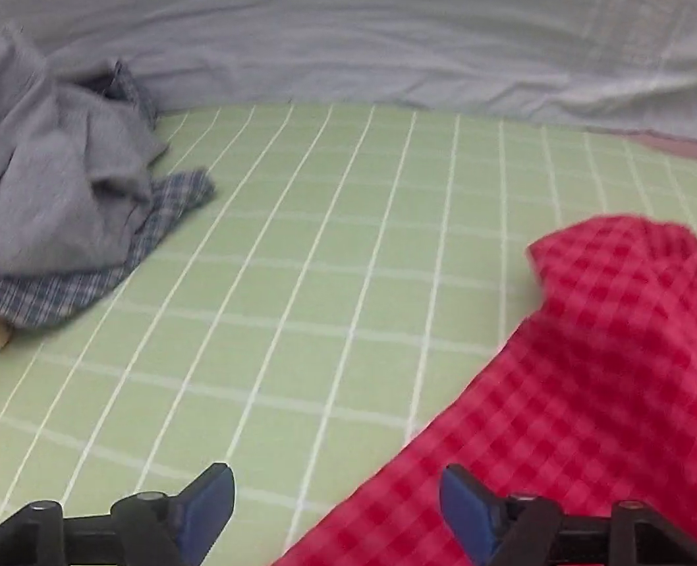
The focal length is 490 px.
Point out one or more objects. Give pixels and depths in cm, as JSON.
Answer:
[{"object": "green grid-lined bed sheet", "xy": [311, 287], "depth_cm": 27.0}]

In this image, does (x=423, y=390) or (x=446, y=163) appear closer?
(x=423, y=390)

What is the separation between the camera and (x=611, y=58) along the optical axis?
1.143 ft

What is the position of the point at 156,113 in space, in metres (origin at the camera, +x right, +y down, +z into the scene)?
(-0.198, -0.185, 0.472)

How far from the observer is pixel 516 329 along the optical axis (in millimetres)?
234

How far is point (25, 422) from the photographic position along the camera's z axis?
8.66 inches

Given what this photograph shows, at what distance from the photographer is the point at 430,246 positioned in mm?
287

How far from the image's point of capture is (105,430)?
214mm

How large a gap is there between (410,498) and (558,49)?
37.5 centimetres

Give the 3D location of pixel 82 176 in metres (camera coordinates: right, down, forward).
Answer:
(-0.164, -0.072, 0.272)

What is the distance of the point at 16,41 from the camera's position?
30.0cm

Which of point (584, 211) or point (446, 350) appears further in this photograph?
point (584, 211)

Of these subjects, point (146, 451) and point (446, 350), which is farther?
point (446, 350)

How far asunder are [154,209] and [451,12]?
291 mm

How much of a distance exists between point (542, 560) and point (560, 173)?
0.328 metres

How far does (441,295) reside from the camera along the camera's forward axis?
0.259 meters

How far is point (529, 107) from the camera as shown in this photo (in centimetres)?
39.3

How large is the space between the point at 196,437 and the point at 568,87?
1.292 ft
